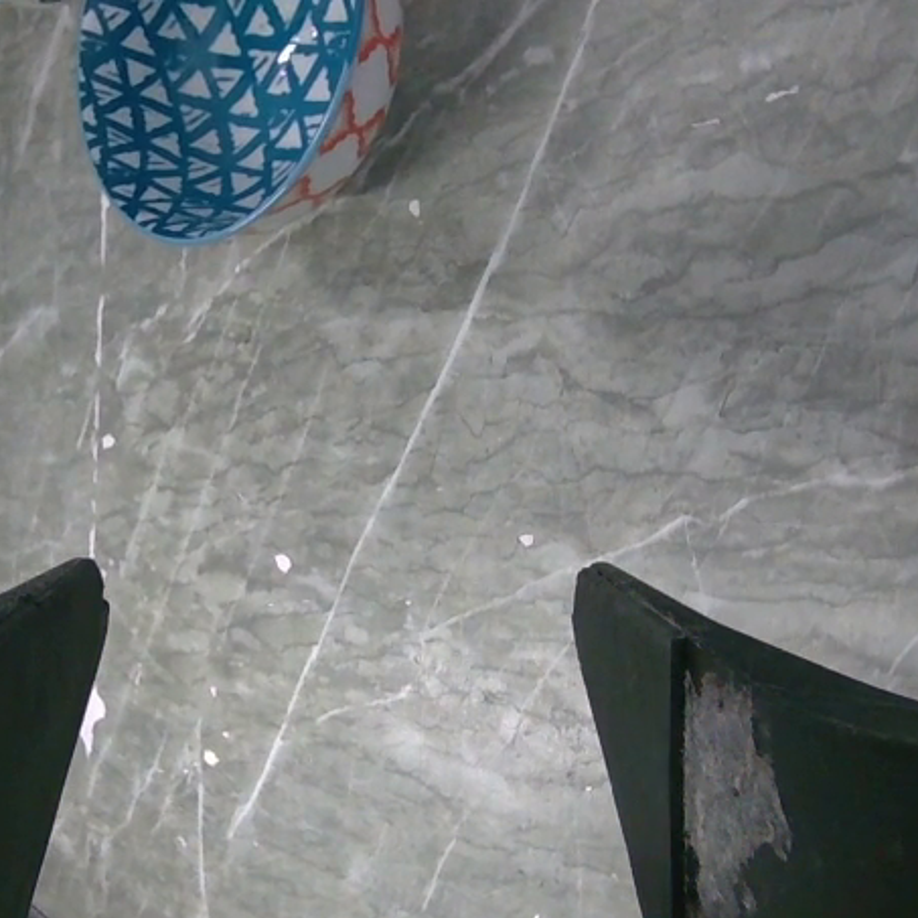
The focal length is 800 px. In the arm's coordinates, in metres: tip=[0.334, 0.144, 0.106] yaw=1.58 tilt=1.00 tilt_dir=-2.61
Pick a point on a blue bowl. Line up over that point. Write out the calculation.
Blue bowl: pixel (211, 100)
Where the gripper would land: (566, 523)
Error right in the image: about -0.121 m
Error up in the image: about 0.138 m
Image right, in the arm's axes = (cos(yaw), sin(yaw)) = (cos(1.58), sin(1.58)) = (-0.009, 1.000)
Image up, in the arm's axes = (-sin(yaw), cos(yaw)) = (-1.000, -0.009)
Move = error right * image right + error up * image up = -0.121 * (-0.009, 1.000) + 0.138 * (-1.000, -0.009) = (-0.137, -0.122) m
Goal = tip + move = (0.334, 0.144) + (-0.137, -0.122) = (0.197, 0.022) m
Distance to move = sqrt((-0.137)^2 + (-0.122)^2) = 0.183 m
Already lined up (within 0.02 m)? 0.183 >= 0.02, so no
